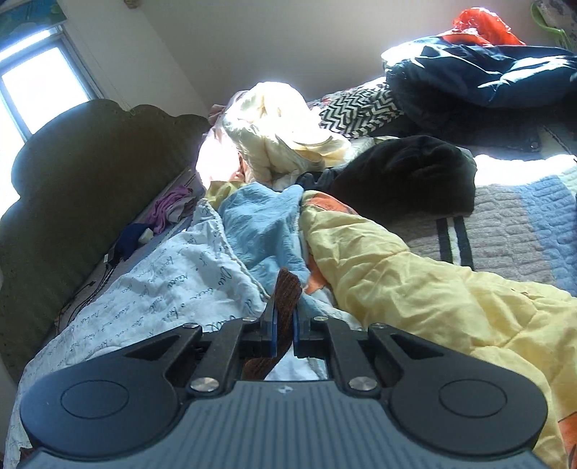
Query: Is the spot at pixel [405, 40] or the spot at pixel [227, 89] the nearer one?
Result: The spot at pixel [405, 40].
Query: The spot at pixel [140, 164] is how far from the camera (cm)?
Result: 137.7 cm.
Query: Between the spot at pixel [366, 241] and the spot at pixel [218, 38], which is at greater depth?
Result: The spot at pixel [218, 38].
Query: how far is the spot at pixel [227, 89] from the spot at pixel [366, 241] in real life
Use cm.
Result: 193.3 cm.
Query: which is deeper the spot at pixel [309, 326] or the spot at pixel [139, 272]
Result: The spot at pixel [139, 272].
